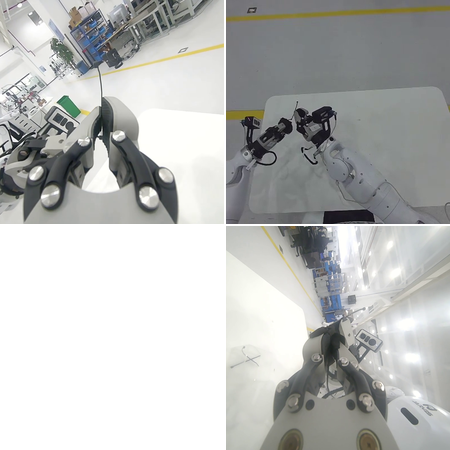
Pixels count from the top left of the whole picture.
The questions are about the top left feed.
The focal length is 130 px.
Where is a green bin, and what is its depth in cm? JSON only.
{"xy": [69, 105], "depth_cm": 256.7}
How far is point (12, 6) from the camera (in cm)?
614.2
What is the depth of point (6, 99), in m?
5.668
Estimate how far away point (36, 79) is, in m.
6.546
